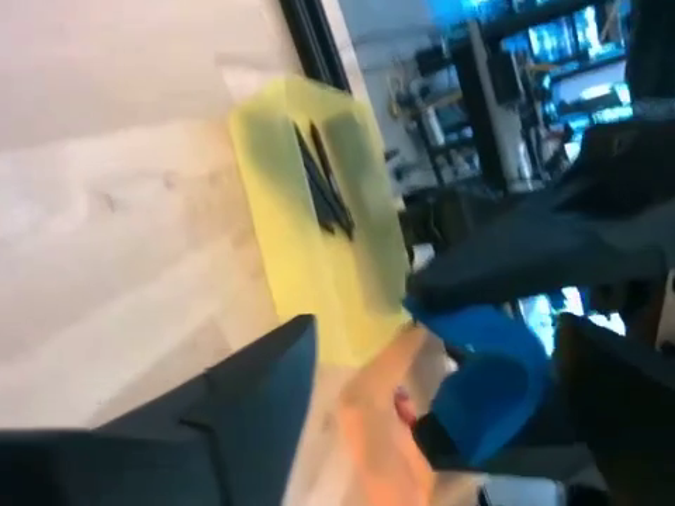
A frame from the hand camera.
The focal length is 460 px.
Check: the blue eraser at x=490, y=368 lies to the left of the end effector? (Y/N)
N
